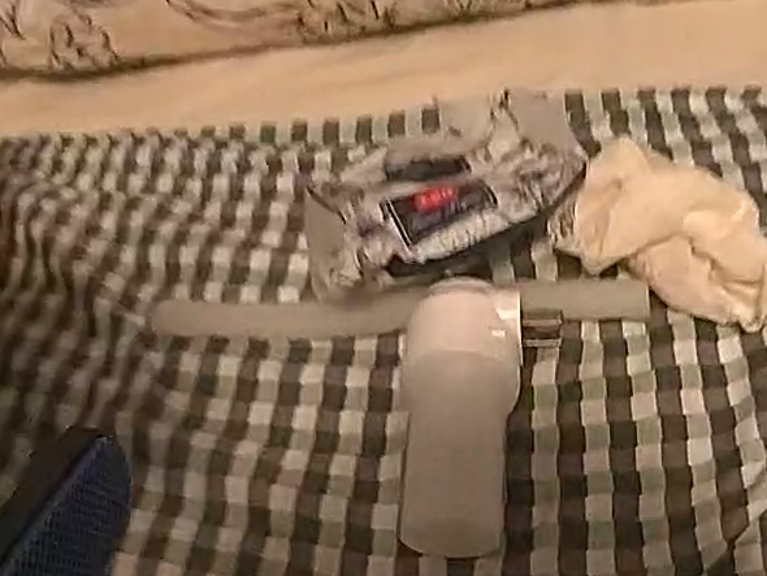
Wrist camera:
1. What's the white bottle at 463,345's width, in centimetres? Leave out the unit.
3.3
